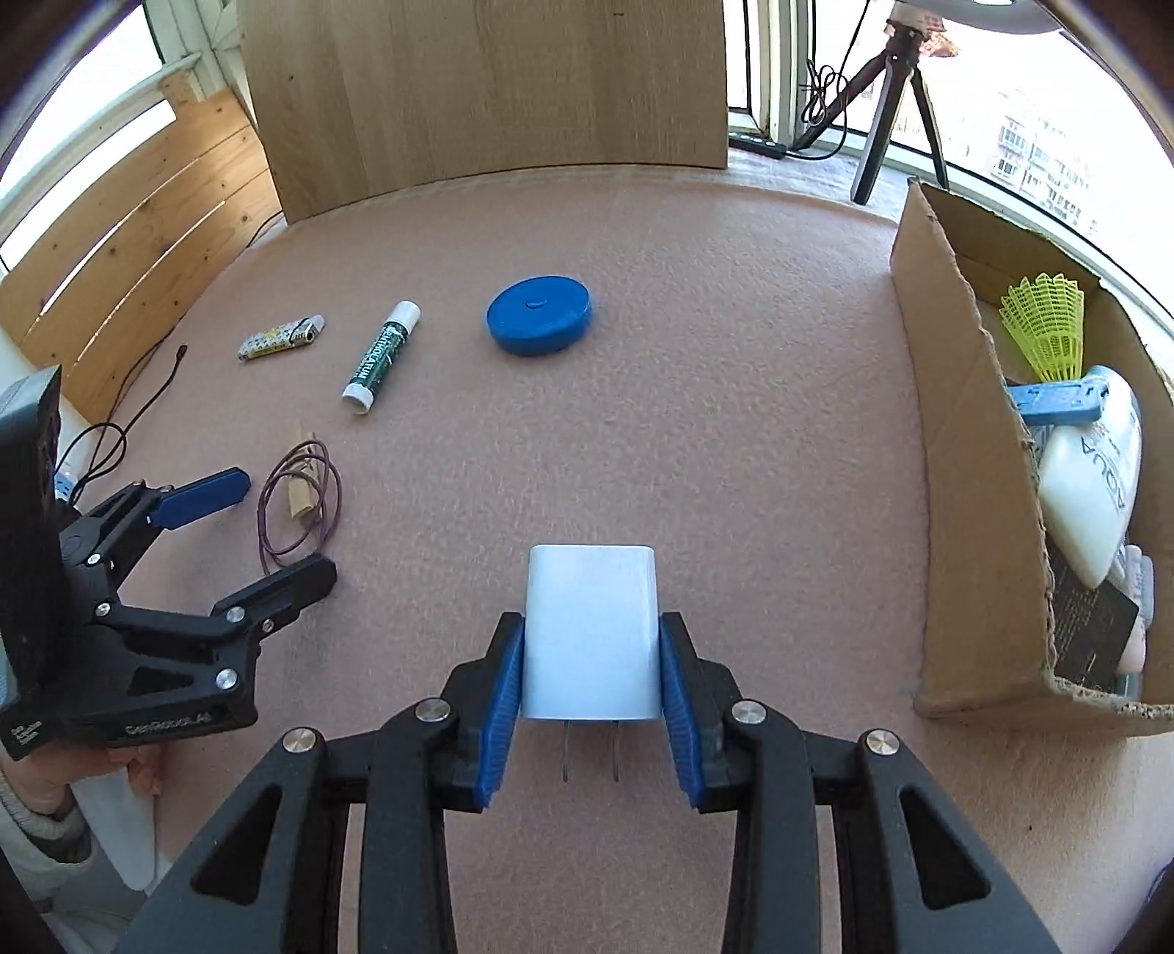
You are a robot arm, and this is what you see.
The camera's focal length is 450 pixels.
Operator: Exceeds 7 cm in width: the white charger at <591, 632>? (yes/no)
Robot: No.
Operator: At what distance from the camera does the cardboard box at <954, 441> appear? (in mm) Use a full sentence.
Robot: Looking through the camera, the cardboard box at <954, 441> is about 116 mm away.
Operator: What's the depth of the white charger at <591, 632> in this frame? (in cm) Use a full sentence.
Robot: The white charger at <591, 632> has a depth from the camera of 10.7 cm.
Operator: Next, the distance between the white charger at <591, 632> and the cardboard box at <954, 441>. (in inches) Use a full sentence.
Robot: In the real scene, the white charger at <591, 632> and the cardboard box at <954, 441> are separated by 5.3 in, point to point.
